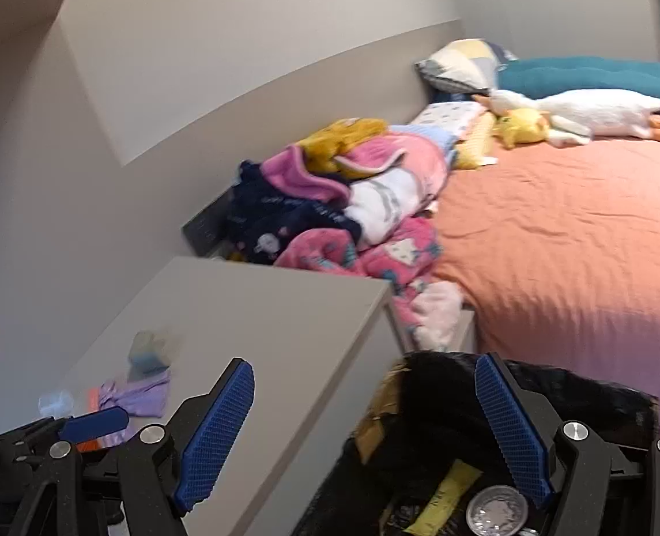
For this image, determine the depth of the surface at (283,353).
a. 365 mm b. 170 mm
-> a.
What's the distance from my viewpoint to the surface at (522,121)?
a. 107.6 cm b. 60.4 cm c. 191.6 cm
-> a.
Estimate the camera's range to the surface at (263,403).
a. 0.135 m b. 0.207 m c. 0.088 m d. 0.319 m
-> d.
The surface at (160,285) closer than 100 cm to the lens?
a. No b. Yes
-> b.
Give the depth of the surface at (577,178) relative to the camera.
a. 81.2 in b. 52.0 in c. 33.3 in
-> c.
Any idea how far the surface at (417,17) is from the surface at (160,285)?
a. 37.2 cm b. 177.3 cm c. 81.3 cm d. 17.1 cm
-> b.
